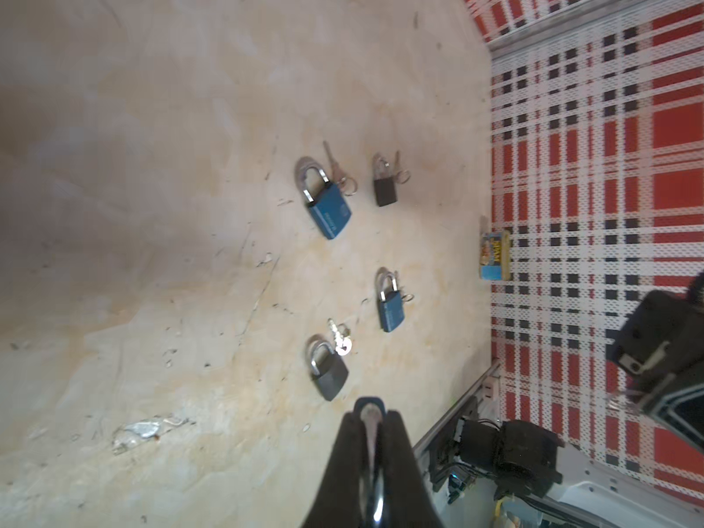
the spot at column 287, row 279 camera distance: 0.247 m
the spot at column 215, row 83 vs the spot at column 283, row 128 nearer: the spot at column 215, row 83
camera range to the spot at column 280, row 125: 0.239 m
